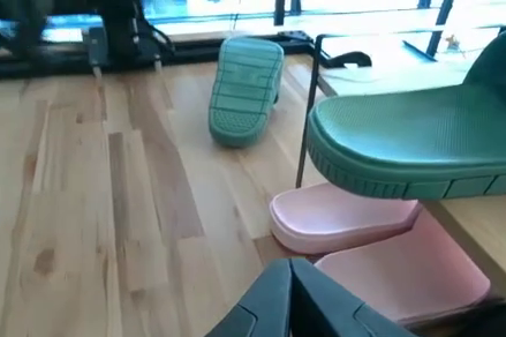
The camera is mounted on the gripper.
(1) To shift a digital zoom from framing the green slide near (251, 57) to framing the pale pink slide near (409, 272), which horizontal direction must the view pan in the image, right or left?
A) right
B) left
Solution: A)
(2) If detections are sorted by top-left-origin y in ascending order, which comes first, the green slide near (251, 57) or the pale pink slide near (409, 272)?
A) the pale pink slide
B) the green slide
Solution: B)
(3) With a horizontal ruler's zero at the left edge of the photo, which has the smaller reading, the pale pink slide near (409, 272) or the green slide near (251, 57)?
A) the green slide
B) the pale pink slide
Solution: A)
(4) Would it be accurate to say the green slide near (251, 57) is farther from the camera than the pale pink slide near (409, 272)?
A) no
B) yes
Solution: B)
(5) Would the green slide near (251, 57) lead if the pale pink slide near (409, 272) and the green slide near (251, 57) got reeled in toward the camera together?
A) no
B) yes
Solution: A)
